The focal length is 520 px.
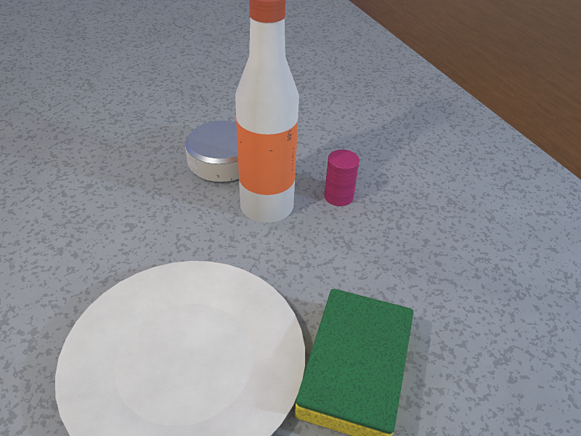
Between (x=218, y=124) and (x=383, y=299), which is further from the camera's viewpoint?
(x=218, y=124)

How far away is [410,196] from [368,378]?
261 mm

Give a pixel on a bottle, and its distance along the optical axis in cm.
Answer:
(266, 118), 47.1 cm

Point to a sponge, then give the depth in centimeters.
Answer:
(356, 366), 41.0 centimeters

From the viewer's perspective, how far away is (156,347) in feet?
1.452

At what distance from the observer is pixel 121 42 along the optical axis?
2.808ft

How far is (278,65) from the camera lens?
45.3 cm

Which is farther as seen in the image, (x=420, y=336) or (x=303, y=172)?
(x=303, y=172)

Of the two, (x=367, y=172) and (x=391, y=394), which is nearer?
(x=391, y=394)

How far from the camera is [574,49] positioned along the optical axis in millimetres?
2482

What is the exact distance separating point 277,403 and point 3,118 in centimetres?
54.2

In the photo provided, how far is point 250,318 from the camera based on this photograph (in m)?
0.463

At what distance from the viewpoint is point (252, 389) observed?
1.361 feet

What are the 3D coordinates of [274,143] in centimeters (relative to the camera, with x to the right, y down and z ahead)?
(-1.5, -7.0, 49.1)

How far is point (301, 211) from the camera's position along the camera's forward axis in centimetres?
57.7

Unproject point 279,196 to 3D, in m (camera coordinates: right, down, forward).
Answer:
(-0.011, -0.022, 0.541)

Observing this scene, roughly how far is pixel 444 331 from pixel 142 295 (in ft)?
0.903

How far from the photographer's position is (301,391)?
0.393m

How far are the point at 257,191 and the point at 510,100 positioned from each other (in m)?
1.893

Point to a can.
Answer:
(213, 151)

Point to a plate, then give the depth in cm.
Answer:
(181, 356), 43.8 cm
